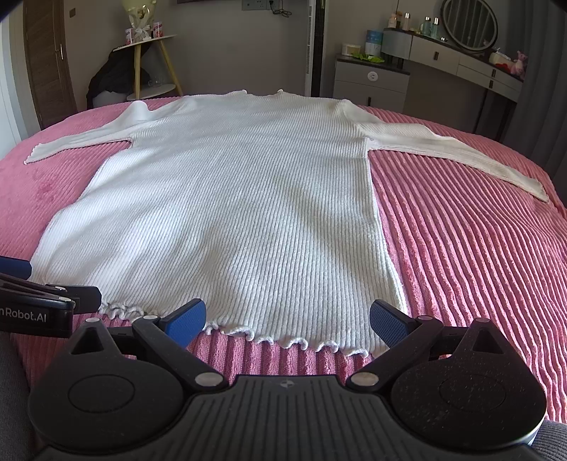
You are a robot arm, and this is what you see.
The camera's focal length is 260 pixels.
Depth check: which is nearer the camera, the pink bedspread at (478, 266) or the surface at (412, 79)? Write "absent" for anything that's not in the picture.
The pink bedspread at (478, 266)

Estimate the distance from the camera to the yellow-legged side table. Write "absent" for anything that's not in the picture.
1.573 m

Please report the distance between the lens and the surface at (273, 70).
1.611 m

